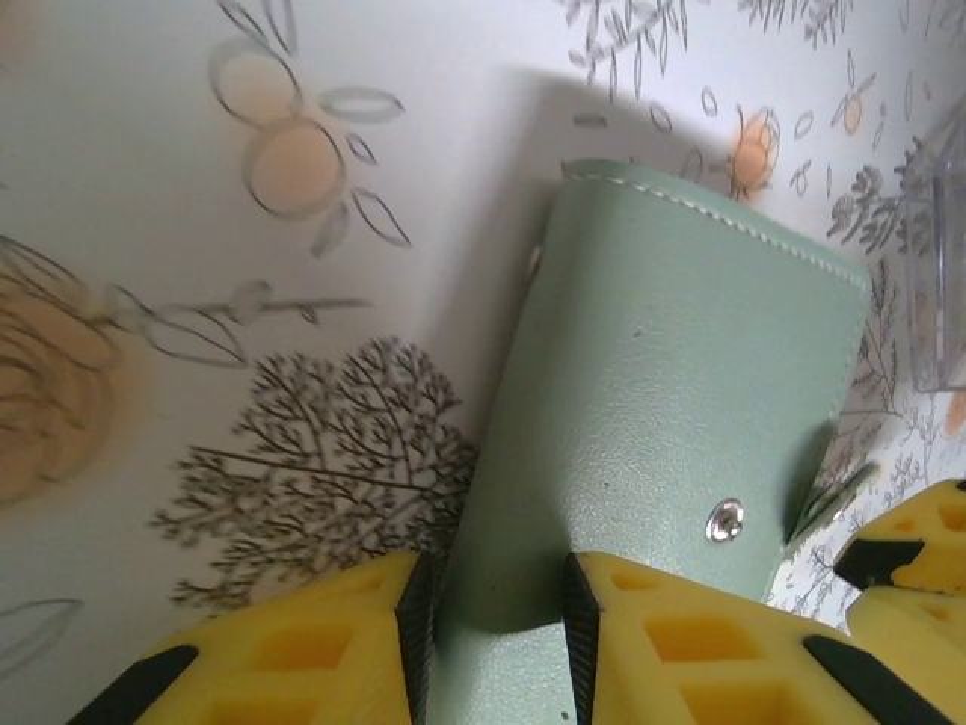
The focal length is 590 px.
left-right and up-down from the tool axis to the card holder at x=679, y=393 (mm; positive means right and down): [+29, -27]
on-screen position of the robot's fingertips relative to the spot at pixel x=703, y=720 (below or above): above
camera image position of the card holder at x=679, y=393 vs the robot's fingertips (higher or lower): higher
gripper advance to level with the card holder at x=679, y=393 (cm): 1.3
